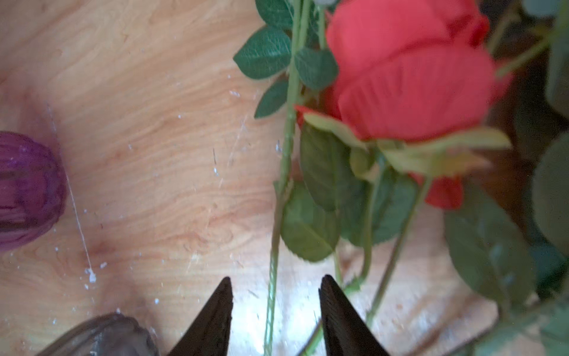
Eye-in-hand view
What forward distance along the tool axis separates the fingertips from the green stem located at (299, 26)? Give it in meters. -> Roughly 0.065 meters.
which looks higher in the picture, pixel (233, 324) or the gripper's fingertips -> The gripper's fingertips.
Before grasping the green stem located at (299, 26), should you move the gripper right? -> Yes
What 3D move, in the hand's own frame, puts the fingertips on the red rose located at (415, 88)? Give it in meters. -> 0.051 meters right; 0.081 meters up; 0.014 meters forward.
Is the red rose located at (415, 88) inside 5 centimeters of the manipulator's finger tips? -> No
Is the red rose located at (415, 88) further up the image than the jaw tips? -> Yes.
